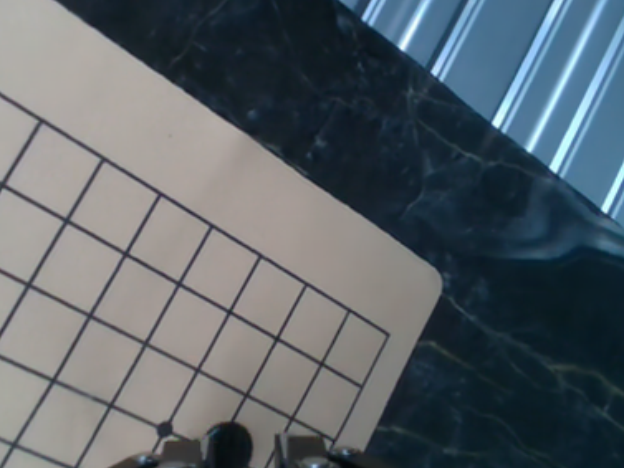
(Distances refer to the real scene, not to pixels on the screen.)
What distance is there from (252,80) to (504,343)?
165 mm

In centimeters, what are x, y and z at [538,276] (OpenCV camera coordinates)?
(10.2, 1.9, 34.5)

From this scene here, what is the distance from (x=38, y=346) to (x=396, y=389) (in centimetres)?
14.7

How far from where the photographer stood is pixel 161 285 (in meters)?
0.26

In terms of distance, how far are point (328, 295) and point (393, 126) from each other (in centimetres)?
7.1

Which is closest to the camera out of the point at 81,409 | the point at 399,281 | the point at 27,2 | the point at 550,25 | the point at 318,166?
the point at 27,2

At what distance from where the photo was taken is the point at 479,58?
1.039 ft

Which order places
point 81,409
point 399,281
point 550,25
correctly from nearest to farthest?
point 81,409 → point 399,281 → point 550,25

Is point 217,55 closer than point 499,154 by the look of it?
Yes

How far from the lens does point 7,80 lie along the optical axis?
225 mm

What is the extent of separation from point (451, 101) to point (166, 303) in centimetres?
14.3

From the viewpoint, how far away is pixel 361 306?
0.30m

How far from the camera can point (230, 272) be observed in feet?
0.88

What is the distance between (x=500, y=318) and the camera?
336 mm

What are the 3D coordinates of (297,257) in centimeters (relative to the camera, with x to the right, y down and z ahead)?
(-0.6, 0.9, 28.2)

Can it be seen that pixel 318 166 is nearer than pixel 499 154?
Yes

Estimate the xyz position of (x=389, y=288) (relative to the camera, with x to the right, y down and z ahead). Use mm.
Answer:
(31, 22, 305)

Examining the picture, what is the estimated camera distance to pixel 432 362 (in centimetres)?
32.0

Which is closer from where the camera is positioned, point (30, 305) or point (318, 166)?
point (30, 305)

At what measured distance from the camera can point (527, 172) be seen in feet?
1.10

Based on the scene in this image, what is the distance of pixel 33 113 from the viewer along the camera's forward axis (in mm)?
230

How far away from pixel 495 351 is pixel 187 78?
18.2 cm

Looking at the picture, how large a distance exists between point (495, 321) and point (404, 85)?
113 millimetres
